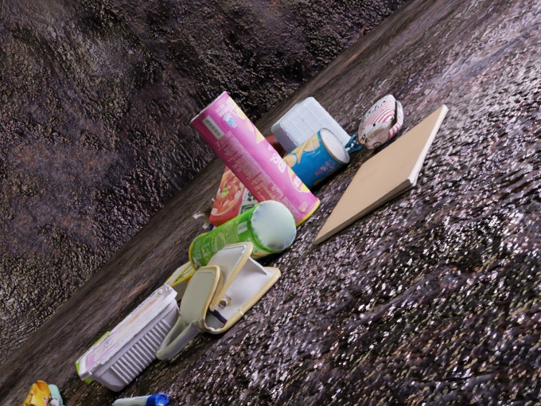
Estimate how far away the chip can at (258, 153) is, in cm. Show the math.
Edges: (206, 106), (304, 221)
Actual size across the view: about 21.7 cm
Size in pixels = sqrt((304 - 206)^2 + (221 - 106)^2) = 151 px
Focal length: about 730 px
Depth = focal length * actual size / size in pixels = 730 * 21.7 / 151 = 104.9 cm
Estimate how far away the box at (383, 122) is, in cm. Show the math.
Edges: (399, 102), (361, 143)
Actual size across the view: about 8.3 cm
Size in pixels = sqrt((399 - 361)^2 + (143 - 102)^2) = 56 px
Depth = focal length * actual size / size in pixels = 730 * 8.3 / 56 = 108.2 cm
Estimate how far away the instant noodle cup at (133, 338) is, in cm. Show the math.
Edges: (81, 379), (176, 293)
Actual size across the view: about 18.3 cm
Size in pixels = sqrt((176 - 81)^2 + (379 - 293)^2) = 128 px
Depth = focal length * actual size / size in pixels = 730 * 18.3 / 128 = 104.4 cm
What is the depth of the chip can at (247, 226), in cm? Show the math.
Edges: (189, 249), (295, 222)
Actual size across the view: about 15.8 cm
Size in pixels = sqrt((295 - 189)^2 + (249 - 222)^2) = 109 px
Depth = focal length * actual size / size in pixels = 730 * 15.8 / 109 = 105.8 cm
